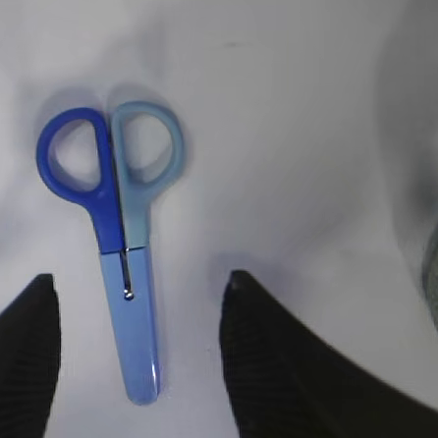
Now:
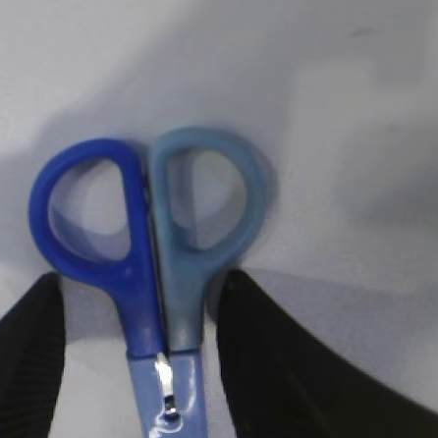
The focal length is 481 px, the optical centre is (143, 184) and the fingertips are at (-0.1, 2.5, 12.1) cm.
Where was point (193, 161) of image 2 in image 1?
[139, 125]
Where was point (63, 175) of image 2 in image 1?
[57, 131]
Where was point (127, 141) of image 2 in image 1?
[97, 111]
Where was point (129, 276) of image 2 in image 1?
[102, 196]
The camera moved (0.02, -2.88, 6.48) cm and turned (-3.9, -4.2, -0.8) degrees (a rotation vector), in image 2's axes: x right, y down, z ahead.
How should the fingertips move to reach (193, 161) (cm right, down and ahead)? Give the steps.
In image 1: (139, 125)
Lens distortion: small
Corrected for the turn = (139, 125) rotated by (3.9, 4.2, 0.8) degrees = (176, 91)
Parallax in y = 91 - 161 = -70 px
Pixels from centre = 91 - 184 = -93 px
Depth = (focal length × move down - pixels from centre × move ahead) / parallax = (481 × (-2.88) - (-93) × 6.48) / (-70) = (-1385.28 - (-602.64)) / (-70) = -782.64 / (-70) = 11.2 cm
Right of the camera = (x - centre x) × depth / focal length = (193 - 143) × 11.2 / 481 = 1.2 cm
Down from the camera = (y - centre y) × depth / focal length = (161 - 184) × 11.2 / 481 = -0.5 cm
From the fingertips = (right, down, depth) - fingertips = (1.2, -0.5, 11.2) - (-0.1, 2.5, 12.1) = (1.3, -3.0, -0.9) cm
Would the fingertips close on that exact spot? no
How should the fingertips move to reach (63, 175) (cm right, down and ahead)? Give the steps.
In image 1: (57, 131)
Lens distortion: small
Corrected for the turn = (57, 131) rotated by (3.9, 4.2, 0.8) degrees = (93, 97)
Parallax in y = 97 - 175 = -78 px
Pixels from centre = 97 - 184 = -87 px
Depth = (focal length × move down - pixels from centre × move ahead) / parallax = (481 × (-2.88) - (-87) × 6.48) / (-78) = (-1385.28 - (-563.76)) / (-78) = -821.52 / (-78) = 10.5 cm
Right of the camera = (x - centre x) × depth / focal length = (63 - 143) × 10.5 / 481 = -1.7 cm
Down from the camera = (y - centre y) × depth / focal length = (175 - 184) × 10.5 / 481 = -0.2 cm
From the fingertips = (right, down, depth) - fingertips = (-1.7, -0.2, 10.5) - (-0.1, 2.5, 12.1) = (-1.6, -2.7, -1.6) cm
Would the fingertips close on that exact spot? no
